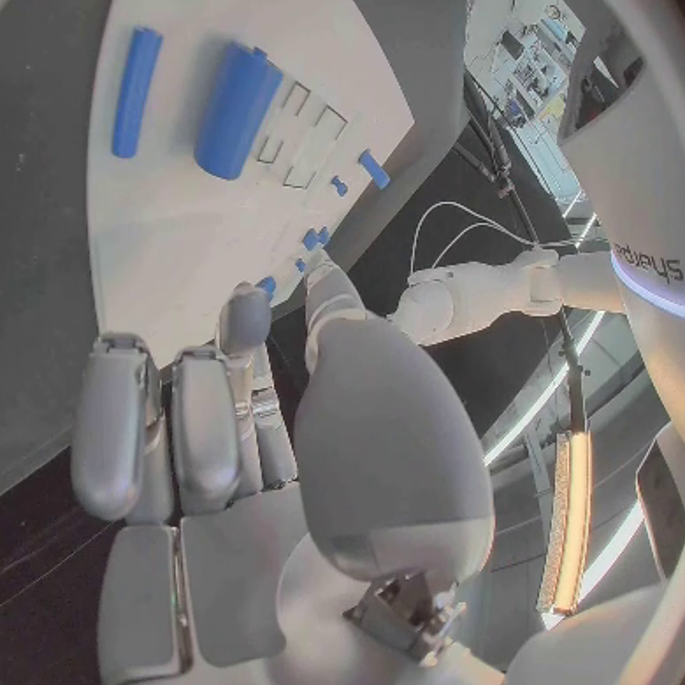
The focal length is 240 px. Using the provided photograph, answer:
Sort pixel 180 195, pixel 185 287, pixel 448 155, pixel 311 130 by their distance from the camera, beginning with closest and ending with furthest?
pixel 180 195 < pixel 311 130 < pixel 185 287 < pixel 448 155

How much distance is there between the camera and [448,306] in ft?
1.363

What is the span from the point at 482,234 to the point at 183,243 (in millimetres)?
880

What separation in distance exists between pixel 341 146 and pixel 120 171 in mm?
218

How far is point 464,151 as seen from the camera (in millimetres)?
619

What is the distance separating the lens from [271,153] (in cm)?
15.4

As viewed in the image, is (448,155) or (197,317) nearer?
(197,317)

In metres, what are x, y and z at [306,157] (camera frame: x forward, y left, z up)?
(0.179, 0.027, 0.128)

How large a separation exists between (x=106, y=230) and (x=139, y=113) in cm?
7.0

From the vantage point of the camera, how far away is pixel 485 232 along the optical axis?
2.380 ft

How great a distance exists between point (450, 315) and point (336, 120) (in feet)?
1.114

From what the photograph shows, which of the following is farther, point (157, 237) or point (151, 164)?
point (157, 237)

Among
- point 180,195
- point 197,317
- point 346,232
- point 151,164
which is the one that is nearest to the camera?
point 151,164

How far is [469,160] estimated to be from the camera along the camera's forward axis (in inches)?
24.62

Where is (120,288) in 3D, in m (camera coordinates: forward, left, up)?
(0.128, 0.171, 0.035)

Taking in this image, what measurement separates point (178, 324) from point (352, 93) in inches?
10.92

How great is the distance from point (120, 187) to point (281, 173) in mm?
125

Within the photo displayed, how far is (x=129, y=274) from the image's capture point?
0.422ft

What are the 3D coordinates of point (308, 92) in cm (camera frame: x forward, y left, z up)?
(13.0, 1.8, 14.2)

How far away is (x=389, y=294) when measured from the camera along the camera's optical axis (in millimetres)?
871

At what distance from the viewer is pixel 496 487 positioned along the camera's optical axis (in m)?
2.291

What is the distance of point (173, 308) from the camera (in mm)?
208

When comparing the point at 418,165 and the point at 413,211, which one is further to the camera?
the point at 413,211
